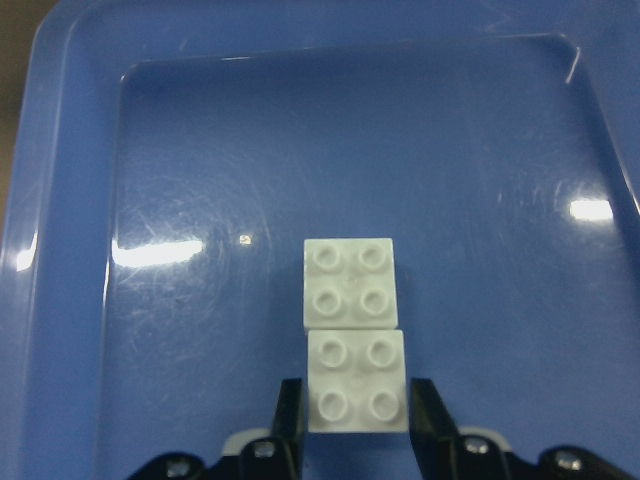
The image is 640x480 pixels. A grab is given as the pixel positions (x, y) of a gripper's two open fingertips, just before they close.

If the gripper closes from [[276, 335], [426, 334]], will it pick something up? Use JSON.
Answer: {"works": true}

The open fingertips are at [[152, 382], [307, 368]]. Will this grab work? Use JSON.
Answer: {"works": false, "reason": "finger_hits_object"}

